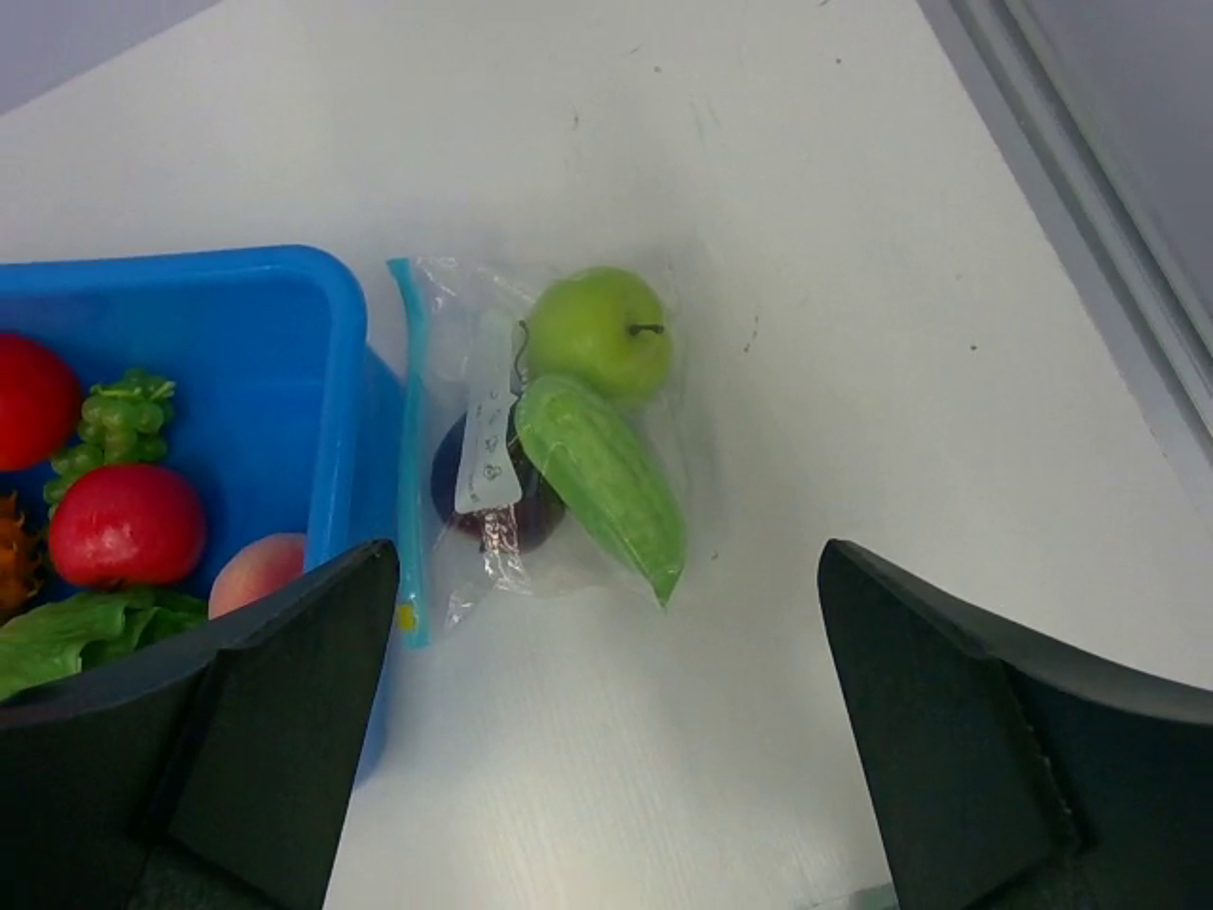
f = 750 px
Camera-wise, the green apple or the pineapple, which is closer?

green apple

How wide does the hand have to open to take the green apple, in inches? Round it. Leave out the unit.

3

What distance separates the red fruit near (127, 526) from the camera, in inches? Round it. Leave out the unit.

16

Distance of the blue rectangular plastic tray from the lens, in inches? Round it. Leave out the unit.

19

